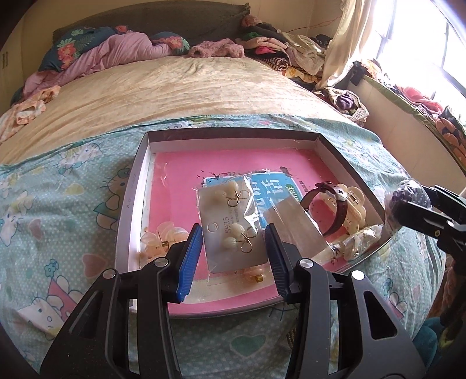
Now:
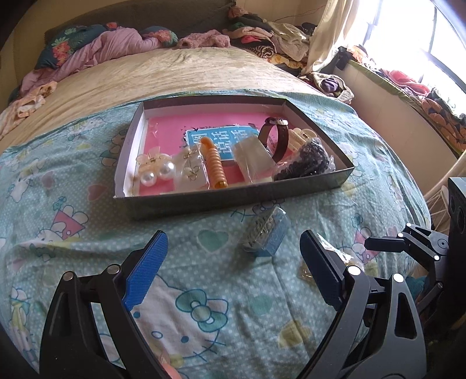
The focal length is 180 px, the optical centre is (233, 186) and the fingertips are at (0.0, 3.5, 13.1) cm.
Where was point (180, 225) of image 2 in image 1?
[210, 335]
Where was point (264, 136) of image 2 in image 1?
[308, 199]
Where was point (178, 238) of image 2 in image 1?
[209, 349]
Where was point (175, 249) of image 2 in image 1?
[204, 357]
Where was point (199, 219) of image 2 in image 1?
[232, 325]
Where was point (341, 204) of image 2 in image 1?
[376, 272]
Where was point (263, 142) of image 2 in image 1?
[306, 207]
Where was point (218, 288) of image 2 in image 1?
out of view
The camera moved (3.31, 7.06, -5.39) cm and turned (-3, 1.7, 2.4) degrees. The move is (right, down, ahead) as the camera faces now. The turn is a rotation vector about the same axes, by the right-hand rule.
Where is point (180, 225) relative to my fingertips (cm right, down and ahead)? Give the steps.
In image 1: (210, 335)
Lens distortion: too large to triangulate
Depth by eye ≈ 15.9 cm
Right of the camera ≈ -4.9 cm
Down from the camera ≈ 3.6 cm
Offset = (right, down, depth) - fingertips = (-4.9, 3.6, 15.9) - (0.0, 3.5, 13.1) = (-4.9, 0.1, 2.8) cm
Between the fingers? no
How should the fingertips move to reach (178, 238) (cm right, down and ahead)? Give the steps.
In image 1: (209, 349)
Lens distortion: too large to triangulate
Depth by eye ≈ 15.3 cm
Right of the camera ≈ -4.9 cm
Down from the camera ≈ 4.7 cm
Offset = (right, down, depth) - fingertips = (-4.9, 4.7, 15.3) - (0.0, 3.5, 13.1) = (-4.9, 1.2, 2.2) cm
Between the fingers? no
